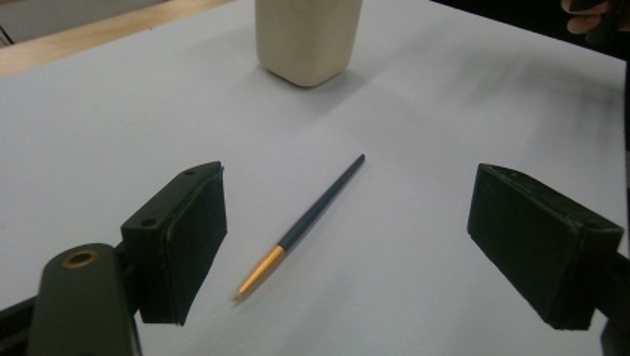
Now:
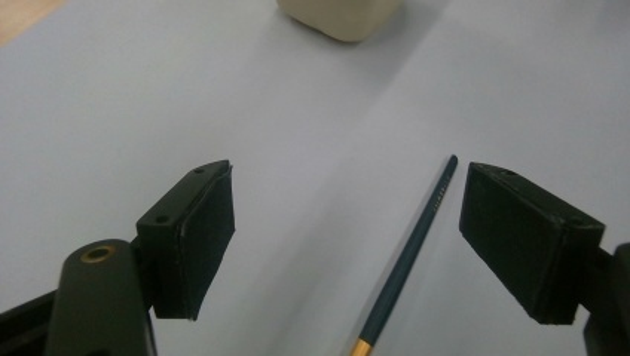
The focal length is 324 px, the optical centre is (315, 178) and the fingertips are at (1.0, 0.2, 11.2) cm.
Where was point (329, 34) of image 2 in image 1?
[290, 81]
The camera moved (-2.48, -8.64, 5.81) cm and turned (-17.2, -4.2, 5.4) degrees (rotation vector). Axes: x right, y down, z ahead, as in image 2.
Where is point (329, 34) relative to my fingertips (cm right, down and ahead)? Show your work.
Match in image 1: (290, 81)
Lens distortion: small
Without the rotation = (290, 81) rotated by (17.2, 4.2, -5.4) degrees = (297, -36)
Parallax in y = -36 - 34 = -70 px
Pixels from centre = -36 - 178 = -214 px
Depth = (focal length * move down - pixels from centre * move ahead) / parallax = (324 * (-8.64) - (-214) * 5.81) / (-70) = (-2799.36 - (-1243.34)) / (-70) = -1556.02 / (-70) = 22.2 cm
Right of the camera = (x - centre x) * depth / focal length = (329 - 315) * 22.2 / 324 = 1.0 cm
Down from the camera = (y - centre y) * depth / focal length = (34 - 178) * 22.2 / 324 = -9.9 cm
From the fingertips = (right, down, depth) - fingertips = (1.0, -9.9, 22.2) - (1.0, 0.2, 11.2) = (0.0, -10.1, 11.0) cm
If I closed now, would that point be between the fingertips? no
